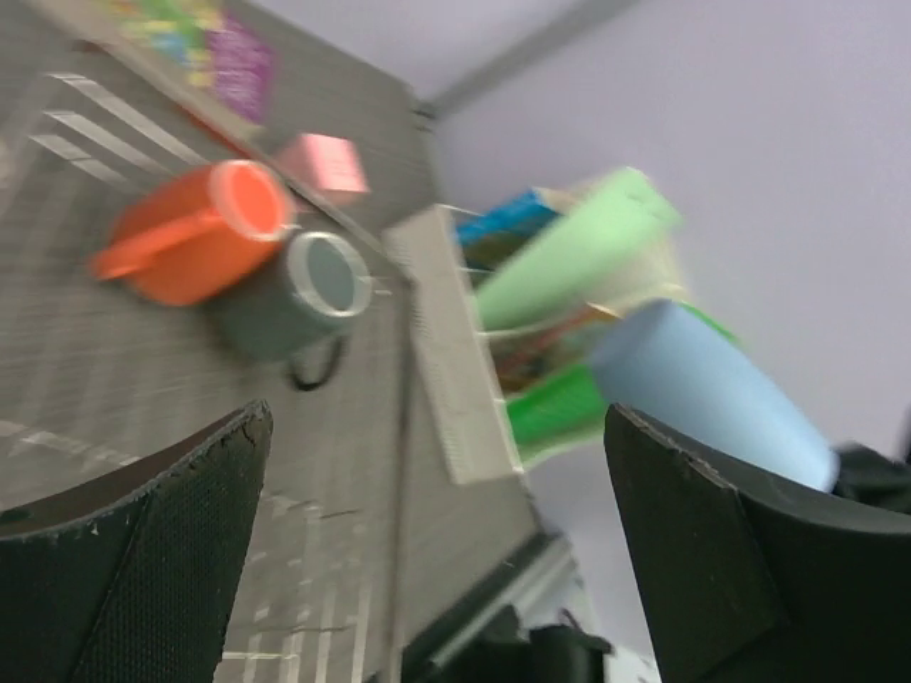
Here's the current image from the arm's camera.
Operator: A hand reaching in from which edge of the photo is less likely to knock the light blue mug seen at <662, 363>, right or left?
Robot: left
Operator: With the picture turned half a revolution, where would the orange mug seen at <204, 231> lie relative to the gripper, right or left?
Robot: right
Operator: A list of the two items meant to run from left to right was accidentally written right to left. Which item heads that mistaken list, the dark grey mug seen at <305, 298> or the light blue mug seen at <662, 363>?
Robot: the light blue mug
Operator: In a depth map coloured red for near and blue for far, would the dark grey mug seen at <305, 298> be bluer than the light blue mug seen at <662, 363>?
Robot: yes
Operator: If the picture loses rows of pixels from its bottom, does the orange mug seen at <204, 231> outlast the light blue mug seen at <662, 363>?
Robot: yes
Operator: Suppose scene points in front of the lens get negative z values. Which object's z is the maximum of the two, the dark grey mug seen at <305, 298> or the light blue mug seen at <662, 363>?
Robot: the light blue mug
